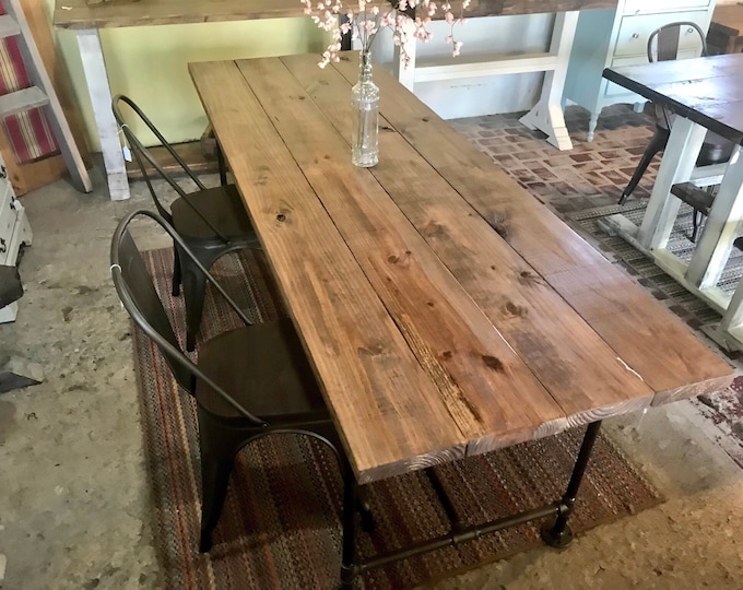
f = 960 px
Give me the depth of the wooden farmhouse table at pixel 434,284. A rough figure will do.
~107 in.
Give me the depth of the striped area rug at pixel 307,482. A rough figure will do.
~133 in.
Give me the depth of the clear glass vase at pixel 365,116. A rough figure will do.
~127 in.
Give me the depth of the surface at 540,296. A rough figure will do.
~105 in.
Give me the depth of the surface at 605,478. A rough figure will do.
~135 in.
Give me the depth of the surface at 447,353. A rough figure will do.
~98 in.
